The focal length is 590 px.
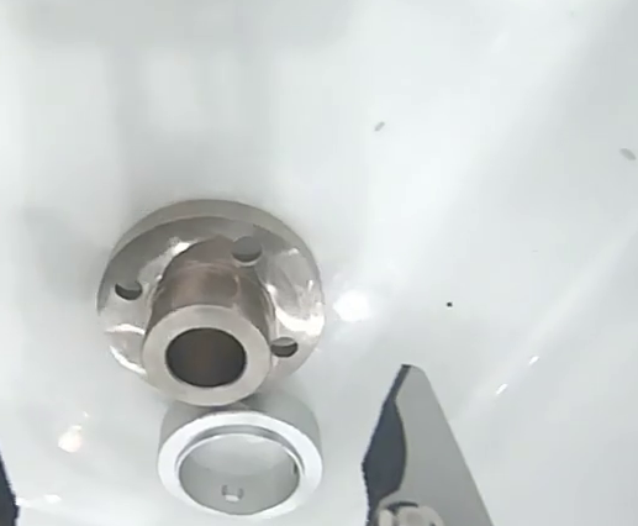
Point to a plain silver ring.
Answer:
[242,464]

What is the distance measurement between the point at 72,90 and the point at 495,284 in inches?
4.30

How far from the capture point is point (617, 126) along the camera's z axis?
14.3 cm

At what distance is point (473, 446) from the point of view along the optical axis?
0.612 ft

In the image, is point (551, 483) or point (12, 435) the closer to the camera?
point (12, 435)

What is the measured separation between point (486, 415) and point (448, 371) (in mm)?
22

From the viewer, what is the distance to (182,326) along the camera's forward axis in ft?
0.41

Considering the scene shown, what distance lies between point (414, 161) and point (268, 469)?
0.325ft

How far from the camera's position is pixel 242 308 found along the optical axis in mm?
128

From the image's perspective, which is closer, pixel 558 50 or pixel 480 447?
pixel 558 50

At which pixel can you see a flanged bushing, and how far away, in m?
(210,309), 0.125 m

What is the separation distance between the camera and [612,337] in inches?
6.73

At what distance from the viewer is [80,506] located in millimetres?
190

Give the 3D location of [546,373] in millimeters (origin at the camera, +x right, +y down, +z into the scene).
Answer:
(61, 31, 175)

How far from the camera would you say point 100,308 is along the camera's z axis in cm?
14.0

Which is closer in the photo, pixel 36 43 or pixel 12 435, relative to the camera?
pixel 36 43

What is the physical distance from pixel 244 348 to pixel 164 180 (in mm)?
43

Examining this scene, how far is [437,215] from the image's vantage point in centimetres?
14.8

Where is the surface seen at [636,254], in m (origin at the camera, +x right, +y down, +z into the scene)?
(0.073, -0.001, 0.159)
